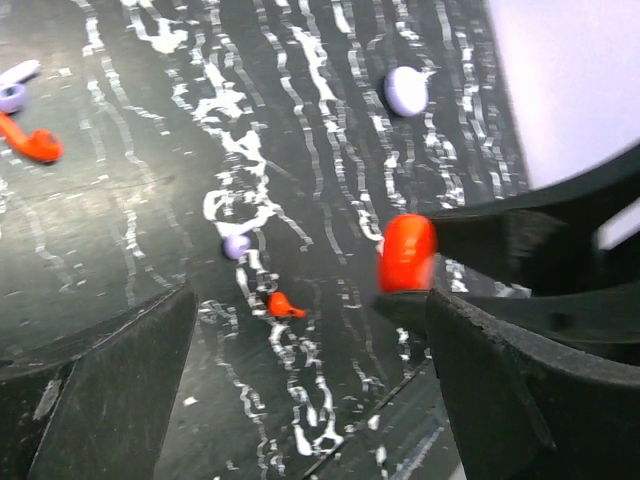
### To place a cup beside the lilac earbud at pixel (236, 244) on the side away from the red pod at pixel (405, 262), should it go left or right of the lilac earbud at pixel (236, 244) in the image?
Left

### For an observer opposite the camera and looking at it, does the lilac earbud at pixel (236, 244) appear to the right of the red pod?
Yes

